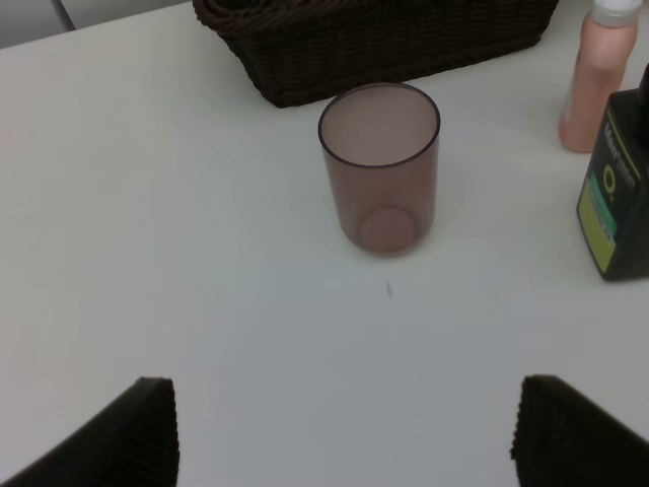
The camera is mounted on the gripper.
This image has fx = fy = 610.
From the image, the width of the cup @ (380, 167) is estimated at 6 centimeters.
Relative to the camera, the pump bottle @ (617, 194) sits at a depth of 32 centimeters.
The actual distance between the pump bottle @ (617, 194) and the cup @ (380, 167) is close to 12 centimeters.
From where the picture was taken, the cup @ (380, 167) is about 32 centimeters away.
